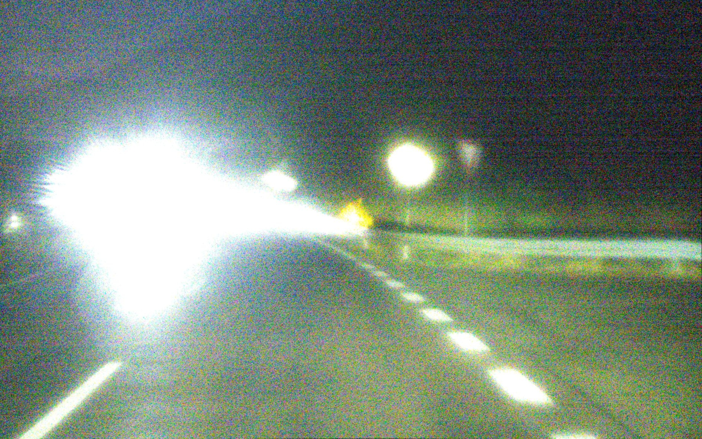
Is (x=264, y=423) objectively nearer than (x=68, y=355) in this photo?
Yes

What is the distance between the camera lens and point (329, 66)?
120 ft

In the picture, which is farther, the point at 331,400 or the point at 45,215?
the point at 45,215

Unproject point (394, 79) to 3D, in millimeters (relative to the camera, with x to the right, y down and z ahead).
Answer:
(1329, -3932, 36612)

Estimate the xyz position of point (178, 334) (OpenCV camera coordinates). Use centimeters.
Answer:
(-186, 129, 1371)

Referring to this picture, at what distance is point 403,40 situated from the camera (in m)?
36.4

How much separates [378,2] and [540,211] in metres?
8.49

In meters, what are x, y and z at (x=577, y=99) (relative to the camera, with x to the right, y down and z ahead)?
(6.30, -3.17, 34.56)

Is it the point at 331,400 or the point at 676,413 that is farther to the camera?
the point at 331,400

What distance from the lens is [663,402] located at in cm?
927

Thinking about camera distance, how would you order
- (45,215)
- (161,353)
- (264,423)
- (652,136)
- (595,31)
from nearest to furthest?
1. (264,423)
2. (161,353)
3. (45,215)
4. (595,31)
5. (652,136)

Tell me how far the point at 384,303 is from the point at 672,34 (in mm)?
11184

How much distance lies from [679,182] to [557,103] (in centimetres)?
396

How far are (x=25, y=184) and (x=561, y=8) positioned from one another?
1513 centimetres

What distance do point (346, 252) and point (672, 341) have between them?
23.5 metres

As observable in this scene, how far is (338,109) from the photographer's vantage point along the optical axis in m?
36.7

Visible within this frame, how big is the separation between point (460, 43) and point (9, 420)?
28743 mm

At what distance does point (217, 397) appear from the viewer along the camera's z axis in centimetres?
967

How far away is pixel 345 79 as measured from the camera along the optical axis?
3671 cm

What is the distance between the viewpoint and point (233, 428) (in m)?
8.30

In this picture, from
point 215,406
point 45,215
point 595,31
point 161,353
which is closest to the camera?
point 215,406

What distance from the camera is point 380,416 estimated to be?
881cm

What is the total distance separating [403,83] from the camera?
36619 mm
